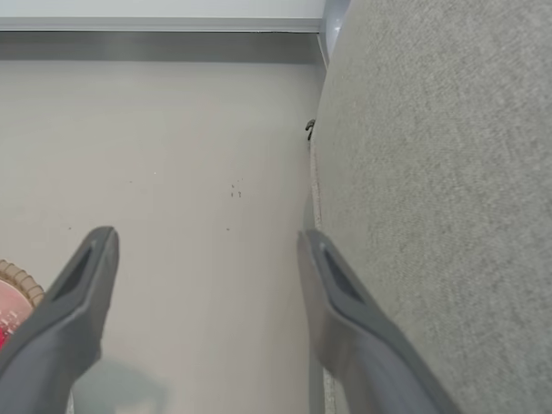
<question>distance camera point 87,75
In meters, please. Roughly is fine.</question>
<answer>0.61</answer>
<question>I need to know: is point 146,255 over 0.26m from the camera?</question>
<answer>Yes</answer>
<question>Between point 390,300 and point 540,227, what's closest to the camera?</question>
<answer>point 540,227</answer>
